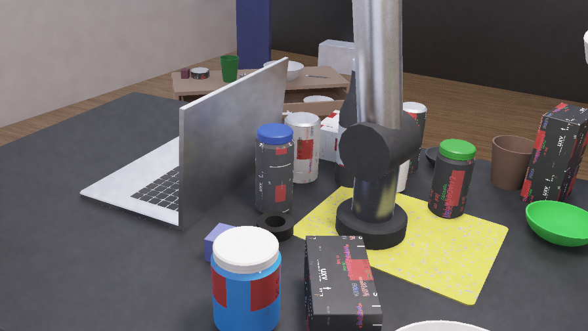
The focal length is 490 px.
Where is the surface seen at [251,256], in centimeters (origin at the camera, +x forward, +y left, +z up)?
(53.6, 4.6, -9.9)

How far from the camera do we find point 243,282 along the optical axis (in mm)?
531

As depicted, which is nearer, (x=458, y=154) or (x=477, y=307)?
(x=477, y=307)

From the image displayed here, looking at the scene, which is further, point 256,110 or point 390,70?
point 256,110

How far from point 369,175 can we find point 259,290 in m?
0.241

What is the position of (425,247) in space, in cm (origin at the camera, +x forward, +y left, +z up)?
(74.6, -20.0, -12.5)

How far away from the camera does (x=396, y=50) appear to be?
0.642 m

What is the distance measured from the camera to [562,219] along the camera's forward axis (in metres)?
0.814

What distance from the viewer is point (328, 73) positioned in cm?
241.0

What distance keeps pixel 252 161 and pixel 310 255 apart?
1.171 feet

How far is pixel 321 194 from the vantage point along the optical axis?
0.887 metres

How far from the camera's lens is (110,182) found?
2.872 feet

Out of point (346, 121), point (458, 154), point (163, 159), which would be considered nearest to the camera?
point (458, 154)

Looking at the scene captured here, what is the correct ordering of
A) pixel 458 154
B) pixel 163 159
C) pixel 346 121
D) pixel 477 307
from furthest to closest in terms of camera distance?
1. pixel 163 159
2. pixel 346 121
3. pixel 458 154
4. pixel 477 307

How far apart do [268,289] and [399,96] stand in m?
0.315

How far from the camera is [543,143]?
829 millimetres

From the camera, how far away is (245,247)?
0.550m

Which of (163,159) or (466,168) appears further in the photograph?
(163,159)

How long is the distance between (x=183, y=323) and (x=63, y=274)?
19.9 cm

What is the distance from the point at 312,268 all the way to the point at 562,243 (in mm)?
416

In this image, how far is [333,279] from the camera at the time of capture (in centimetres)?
56.4

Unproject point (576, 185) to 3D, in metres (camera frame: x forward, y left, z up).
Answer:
(0.946, -0.545, -0.039)

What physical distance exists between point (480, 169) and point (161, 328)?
701 mm
